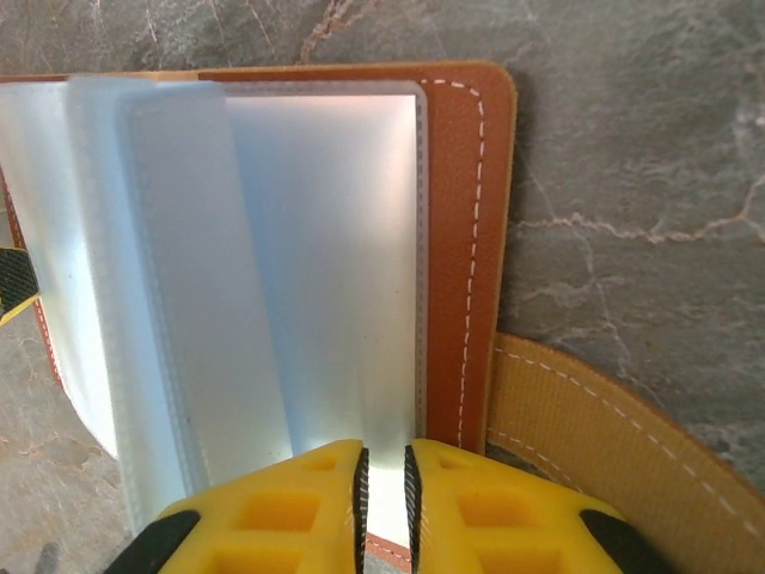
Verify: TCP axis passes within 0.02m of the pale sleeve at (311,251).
No
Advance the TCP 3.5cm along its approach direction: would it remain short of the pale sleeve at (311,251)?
No
